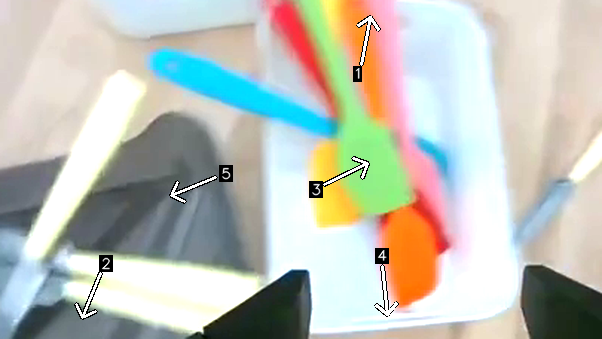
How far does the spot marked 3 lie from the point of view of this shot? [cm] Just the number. 30
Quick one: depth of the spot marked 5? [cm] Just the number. 34
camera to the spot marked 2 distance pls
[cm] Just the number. 31
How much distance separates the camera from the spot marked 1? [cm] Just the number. 29
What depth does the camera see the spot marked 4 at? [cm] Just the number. 32
